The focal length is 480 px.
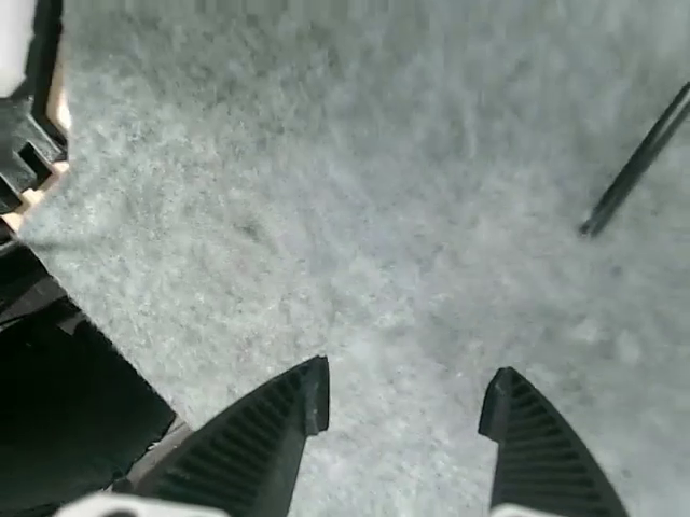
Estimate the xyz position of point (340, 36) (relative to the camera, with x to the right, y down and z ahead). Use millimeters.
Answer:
(-4, -65, 143)

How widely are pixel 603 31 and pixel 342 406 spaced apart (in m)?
0.159

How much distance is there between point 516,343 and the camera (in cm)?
18.5

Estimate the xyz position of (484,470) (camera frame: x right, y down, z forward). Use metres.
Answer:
(0.056, 0.092, 0.212)

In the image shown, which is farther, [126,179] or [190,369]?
[190,369]

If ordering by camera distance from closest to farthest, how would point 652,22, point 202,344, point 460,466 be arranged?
point 652,22
point 202,344
point 460,466

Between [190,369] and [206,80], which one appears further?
[190,369]

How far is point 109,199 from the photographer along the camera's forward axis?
16.8 centimetres

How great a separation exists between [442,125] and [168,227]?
0.322 ft

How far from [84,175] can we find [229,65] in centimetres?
6.4

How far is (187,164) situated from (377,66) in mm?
69

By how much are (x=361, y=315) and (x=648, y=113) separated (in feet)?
0.372

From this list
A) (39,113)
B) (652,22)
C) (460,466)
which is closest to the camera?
(652,22)

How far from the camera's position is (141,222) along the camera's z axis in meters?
0.169

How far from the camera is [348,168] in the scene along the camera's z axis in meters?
0.158

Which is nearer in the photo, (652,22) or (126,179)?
(652,22)

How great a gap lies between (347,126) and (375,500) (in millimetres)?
167

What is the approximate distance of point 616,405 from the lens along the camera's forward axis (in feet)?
0.633

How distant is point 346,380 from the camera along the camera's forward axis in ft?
0.629

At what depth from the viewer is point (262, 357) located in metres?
0.188

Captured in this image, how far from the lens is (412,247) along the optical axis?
0.560 ft

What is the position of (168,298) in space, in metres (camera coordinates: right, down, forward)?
(-0.069, 0.015, 0.180)

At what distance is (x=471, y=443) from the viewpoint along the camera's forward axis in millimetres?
206
